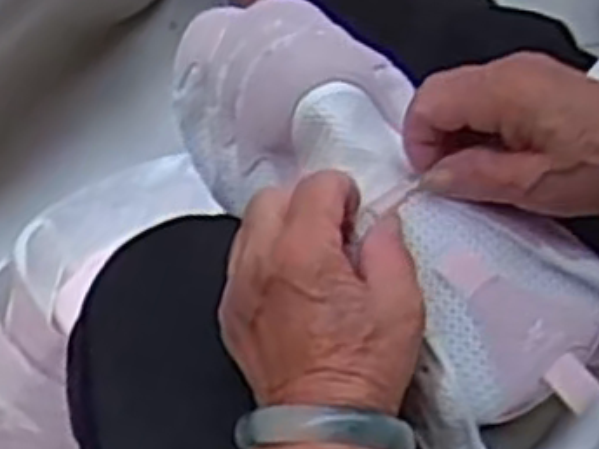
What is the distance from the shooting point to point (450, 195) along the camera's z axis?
501 millimetres

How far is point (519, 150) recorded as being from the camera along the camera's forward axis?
47.3 cm

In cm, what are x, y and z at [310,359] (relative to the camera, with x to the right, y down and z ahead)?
(0.4, 5.0, 42.7)

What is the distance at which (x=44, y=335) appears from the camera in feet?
2.29

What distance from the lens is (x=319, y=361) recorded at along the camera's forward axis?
0.43 meters

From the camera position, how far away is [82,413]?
552 millimetres

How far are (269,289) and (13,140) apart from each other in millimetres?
527

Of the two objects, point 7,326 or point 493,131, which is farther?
point 7,326

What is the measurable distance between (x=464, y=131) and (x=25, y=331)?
0.34m

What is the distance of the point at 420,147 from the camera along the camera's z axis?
1.632 feet

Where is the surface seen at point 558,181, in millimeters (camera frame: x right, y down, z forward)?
(103, -17, 463)

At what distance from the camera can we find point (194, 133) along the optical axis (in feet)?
1.91

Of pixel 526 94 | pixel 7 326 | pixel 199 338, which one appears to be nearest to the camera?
pixel 526 94

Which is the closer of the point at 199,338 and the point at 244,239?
the point at 244,239

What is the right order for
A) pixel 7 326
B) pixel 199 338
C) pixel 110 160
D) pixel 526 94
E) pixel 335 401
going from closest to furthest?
pixel 335 401, pixel 526 94, pixel 199 338, pixel 7 326, pixel 110 160

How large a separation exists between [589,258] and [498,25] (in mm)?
185

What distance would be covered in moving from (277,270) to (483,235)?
4.22 inches

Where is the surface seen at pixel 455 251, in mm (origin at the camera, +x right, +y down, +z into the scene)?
(66, 12, 496)

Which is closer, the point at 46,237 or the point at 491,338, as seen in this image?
the point at 491,338

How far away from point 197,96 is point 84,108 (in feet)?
1.27

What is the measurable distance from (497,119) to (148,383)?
0.647ft

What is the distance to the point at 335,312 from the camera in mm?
431

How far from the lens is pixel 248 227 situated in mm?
471
